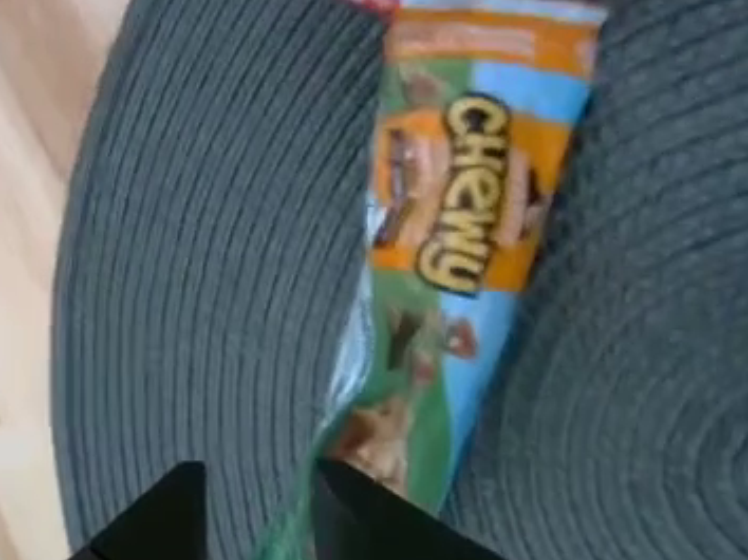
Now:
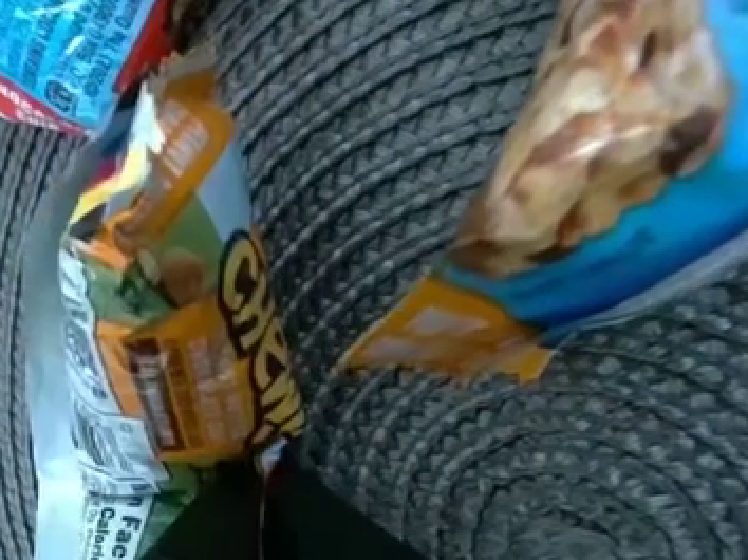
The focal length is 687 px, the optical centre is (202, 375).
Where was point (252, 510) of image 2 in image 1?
on the gripper
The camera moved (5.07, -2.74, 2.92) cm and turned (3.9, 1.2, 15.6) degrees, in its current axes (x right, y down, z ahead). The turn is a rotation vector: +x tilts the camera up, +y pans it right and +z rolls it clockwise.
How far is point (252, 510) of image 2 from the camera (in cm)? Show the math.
In image 1: it moves with the camera, so can't triangulate
Estimated depth ≈ 8.6 cm
